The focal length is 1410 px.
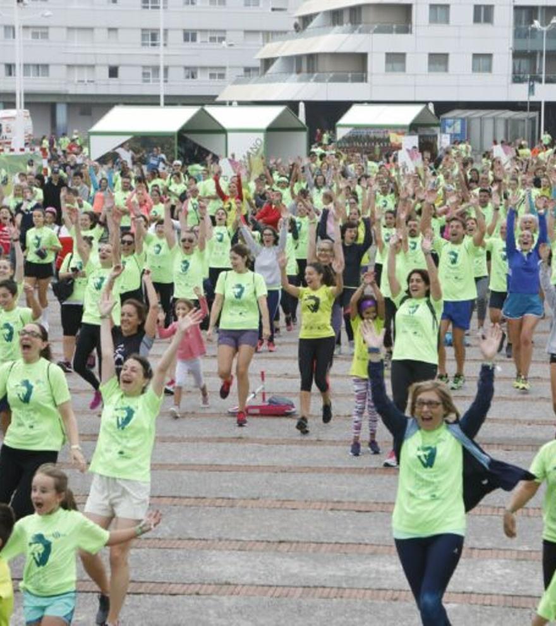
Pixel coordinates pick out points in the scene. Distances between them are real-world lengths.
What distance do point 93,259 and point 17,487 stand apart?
21.1ft

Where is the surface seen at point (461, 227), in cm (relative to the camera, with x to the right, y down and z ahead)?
(195, -91, 1500)

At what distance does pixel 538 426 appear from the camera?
44.0ft

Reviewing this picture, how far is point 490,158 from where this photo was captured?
116 feet

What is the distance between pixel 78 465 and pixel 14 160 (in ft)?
80.7

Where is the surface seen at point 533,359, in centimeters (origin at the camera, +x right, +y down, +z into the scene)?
(308, 56, 1703)

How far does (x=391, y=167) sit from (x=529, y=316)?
46.5 ft

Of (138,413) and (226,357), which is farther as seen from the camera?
(226,357)

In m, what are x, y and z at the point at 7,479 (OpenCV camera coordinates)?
(-1.74, 1.07, 9.11)

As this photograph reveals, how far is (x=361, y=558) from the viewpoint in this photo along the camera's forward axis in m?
9.44

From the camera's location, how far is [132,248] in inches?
603

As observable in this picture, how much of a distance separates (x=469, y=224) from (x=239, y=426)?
4.18 meters

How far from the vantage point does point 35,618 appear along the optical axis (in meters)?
7.27

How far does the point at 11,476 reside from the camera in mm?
9125

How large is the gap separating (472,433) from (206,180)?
66.7 ft

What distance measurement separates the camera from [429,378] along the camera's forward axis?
1168 cm

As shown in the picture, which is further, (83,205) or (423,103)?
(423,103)

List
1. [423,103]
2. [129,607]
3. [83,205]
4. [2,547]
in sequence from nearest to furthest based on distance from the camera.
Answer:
[2,547] < [129,607] < [83,205] < [423,103]

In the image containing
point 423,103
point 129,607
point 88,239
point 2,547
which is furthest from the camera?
point 423,103

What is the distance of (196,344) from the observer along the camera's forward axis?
45.2 ft

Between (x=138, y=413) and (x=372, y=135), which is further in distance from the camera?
(x=372, y=135)

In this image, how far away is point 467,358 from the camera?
17.1 meters

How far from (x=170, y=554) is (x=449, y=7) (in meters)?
70.1
